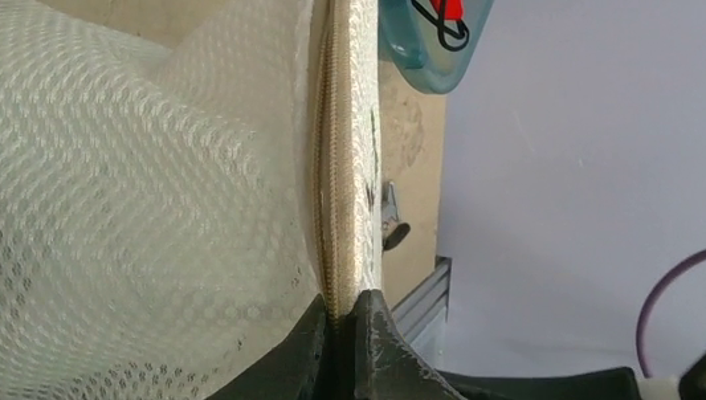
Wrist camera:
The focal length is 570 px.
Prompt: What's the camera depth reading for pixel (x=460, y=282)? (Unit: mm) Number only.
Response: 803

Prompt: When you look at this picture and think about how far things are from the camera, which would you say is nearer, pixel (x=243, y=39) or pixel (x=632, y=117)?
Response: pixel (x=243, y=39)

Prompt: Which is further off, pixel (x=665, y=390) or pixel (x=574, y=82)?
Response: pixel (x=574, y=82)

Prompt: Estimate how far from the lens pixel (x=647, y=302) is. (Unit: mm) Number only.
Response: 684

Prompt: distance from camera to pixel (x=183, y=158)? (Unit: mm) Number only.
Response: 164

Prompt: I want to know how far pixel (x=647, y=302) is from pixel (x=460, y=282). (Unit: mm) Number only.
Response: 243

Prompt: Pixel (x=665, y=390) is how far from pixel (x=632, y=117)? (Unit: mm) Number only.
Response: 461

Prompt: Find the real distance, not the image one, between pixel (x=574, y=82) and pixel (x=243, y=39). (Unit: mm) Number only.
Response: 602

